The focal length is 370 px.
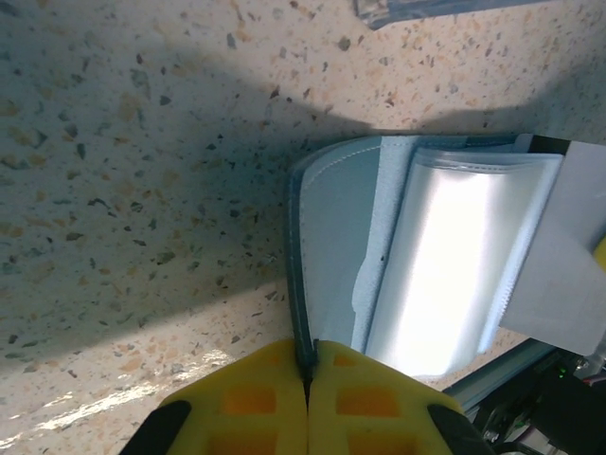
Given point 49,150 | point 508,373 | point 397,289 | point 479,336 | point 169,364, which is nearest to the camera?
point 49,150

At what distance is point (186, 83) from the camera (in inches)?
3.04

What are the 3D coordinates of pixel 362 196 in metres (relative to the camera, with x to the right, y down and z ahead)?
(0.019, -0.010, 0.117)

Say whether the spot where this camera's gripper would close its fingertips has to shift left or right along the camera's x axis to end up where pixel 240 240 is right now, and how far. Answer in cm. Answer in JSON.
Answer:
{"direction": "left", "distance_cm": 1.9}

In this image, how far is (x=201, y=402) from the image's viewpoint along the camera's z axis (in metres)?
0.062

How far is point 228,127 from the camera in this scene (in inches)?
3.40

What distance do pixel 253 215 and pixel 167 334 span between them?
41 mm

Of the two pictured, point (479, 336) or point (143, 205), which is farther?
point (479, 336)

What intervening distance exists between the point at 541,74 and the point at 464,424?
149mm

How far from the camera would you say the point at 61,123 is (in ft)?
0.224

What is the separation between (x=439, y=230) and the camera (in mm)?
127

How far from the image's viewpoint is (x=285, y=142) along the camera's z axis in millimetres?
97

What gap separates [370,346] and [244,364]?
0.275 feet

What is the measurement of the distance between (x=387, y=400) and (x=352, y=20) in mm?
87

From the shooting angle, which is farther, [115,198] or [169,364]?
[169,364]

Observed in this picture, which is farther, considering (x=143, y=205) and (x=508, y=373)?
(x=508, y=373)

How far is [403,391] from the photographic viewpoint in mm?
66

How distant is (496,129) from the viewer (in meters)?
0.147

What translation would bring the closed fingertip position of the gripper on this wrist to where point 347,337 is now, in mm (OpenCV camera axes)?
(16, 9, 49)

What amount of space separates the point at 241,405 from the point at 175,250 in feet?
0.136

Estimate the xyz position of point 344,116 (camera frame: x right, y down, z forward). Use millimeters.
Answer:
(12, -31, 103)

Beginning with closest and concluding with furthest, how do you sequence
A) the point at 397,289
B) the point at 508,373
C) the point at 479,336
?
the point at 397,289, the point at 479,336, the point at 508,373

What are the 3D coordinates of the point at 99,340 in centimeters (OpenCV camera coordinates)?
(-5.1, 2.8, 9.1)

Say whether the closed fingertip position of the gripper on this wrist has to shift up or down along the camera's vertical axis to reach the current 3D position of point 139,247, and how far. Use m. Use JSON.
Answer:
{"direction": "up", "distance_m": 0.029}

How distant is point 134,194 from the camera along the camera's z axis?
8.1 cm

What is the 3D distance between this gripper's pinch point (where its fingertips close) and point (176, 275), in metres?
0.040

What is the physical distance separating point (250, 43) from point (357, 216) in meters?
0.061
